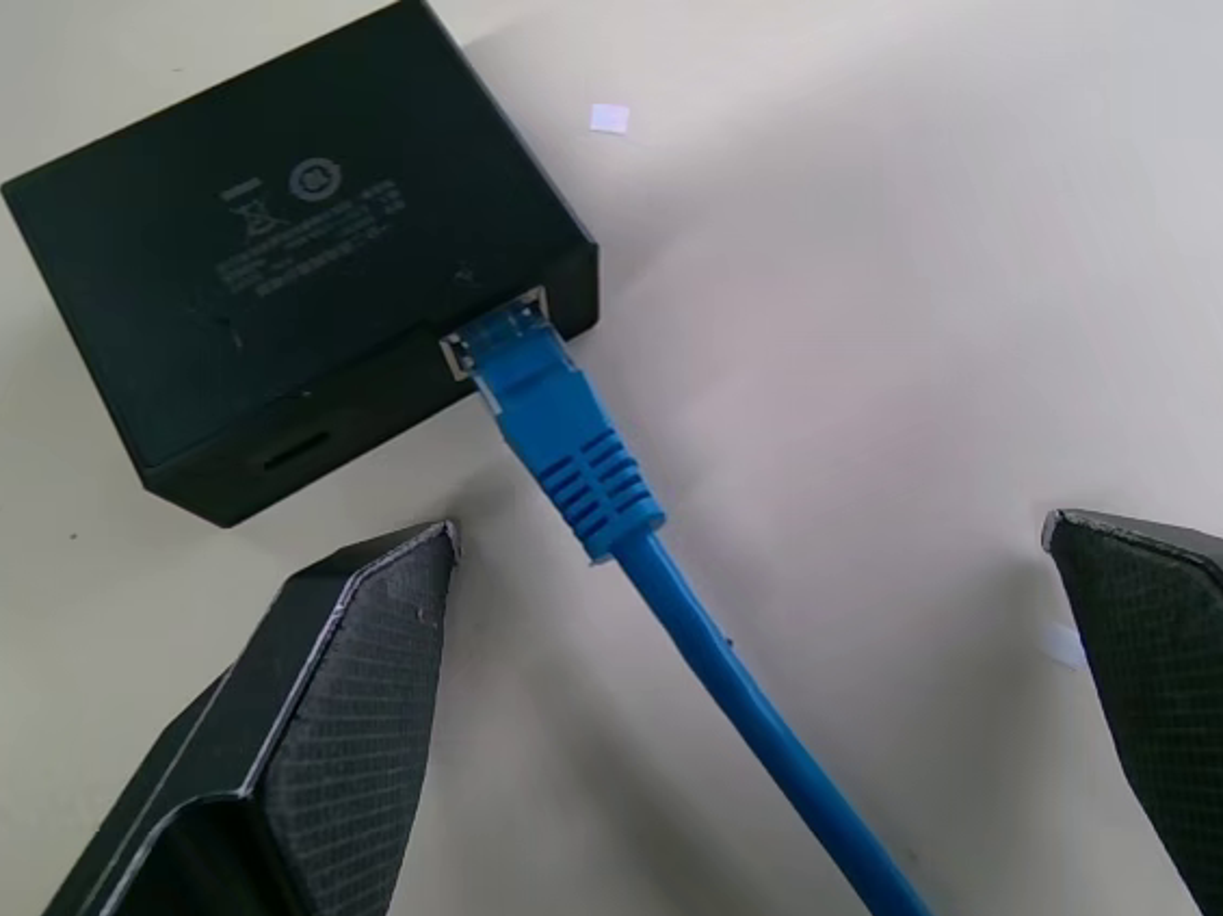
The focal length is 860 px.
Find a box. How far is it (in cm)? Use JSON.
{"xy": [260, 258], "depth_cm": 9.4}
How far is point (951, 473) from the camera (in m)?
0.109
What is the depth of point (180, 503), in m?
0.095
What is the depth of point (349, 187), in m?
0.098
